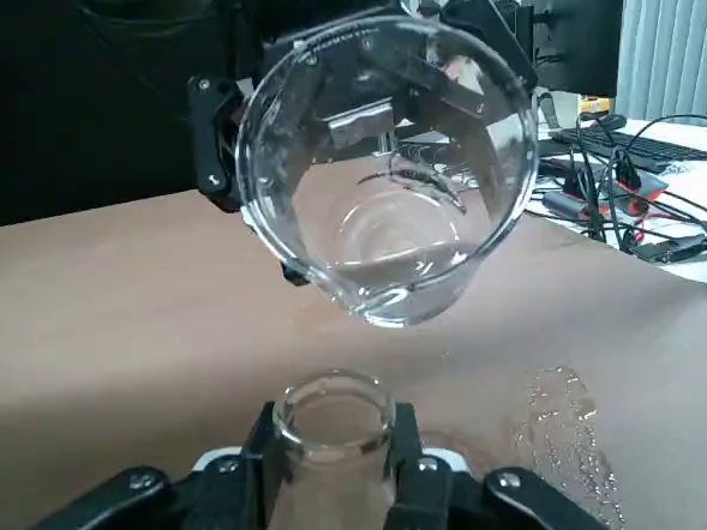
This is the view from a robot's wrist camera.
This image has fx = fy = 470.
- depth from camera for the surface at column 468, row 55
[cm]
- 17.3 centimetres.
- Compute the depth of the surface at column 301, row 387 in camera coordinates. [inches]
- 6.6 inches.
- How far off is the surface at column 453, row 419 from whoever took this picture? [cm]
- 35.3 centimetres.
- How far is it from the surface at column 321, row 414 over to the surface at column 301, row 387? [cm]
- 1.2 centimetres.
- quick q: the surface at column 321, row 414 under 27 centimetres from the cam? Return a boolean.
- True
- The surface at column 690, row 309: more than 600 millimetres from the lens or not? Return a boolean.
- False
